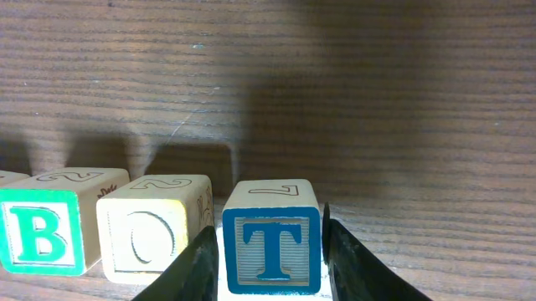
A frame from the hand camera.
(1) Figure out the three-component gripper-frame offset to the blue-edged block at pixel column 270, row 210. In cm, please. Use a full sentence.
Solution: Relative to the jaws and in their own frame, the blue-edged block at pixel column 270, row 210 is 0.2 centimetres right, 2.2 centimetres up and 0.8 centimetres back.
